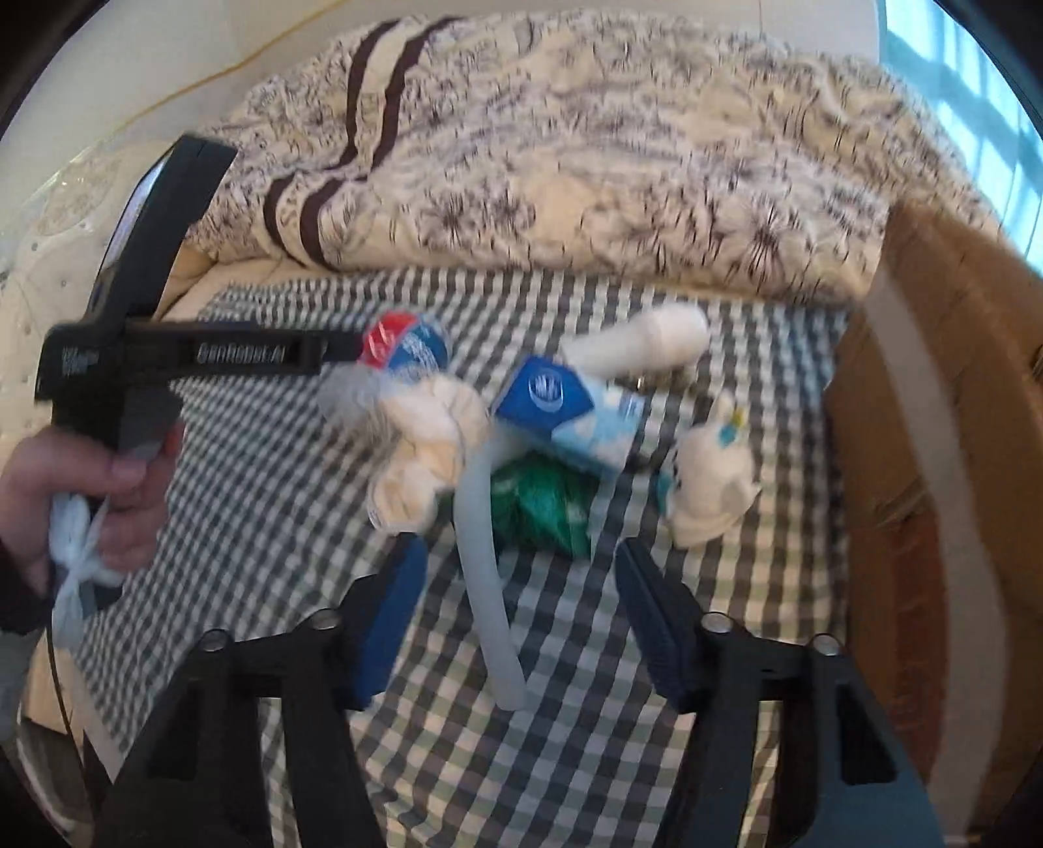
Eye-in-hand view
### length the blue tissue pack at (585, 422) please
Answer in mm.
Around 72 mm

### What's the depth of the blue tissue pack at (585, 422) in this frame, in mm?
Around 203 mm

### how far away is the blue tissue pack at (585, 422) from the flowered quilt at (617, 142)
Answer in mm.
Around 303 mm

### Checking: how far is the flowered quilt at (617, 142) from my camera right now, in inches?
Around 12 in

